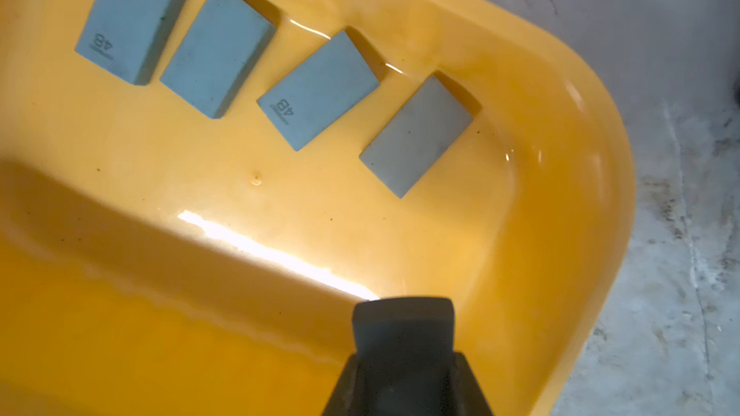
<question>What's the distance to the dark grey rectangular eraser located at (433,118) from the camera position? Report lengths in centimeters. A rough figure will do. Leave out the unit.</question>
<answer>14</answer>
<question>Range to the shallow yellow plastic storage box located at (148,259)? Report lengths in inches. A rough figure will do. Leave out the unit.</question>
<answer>6</answer>
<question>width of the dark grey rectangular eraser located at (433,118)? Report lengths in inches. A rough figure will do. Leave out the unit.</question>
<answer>1</answer>
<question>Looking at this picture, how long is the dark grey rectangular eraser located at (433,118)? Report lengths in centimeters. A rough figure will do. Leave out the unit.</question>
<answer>4</answer>
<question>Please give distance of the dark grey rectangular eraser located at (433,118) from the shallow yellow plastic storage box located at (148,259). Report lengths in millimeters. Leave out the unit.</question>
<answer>144</answer>
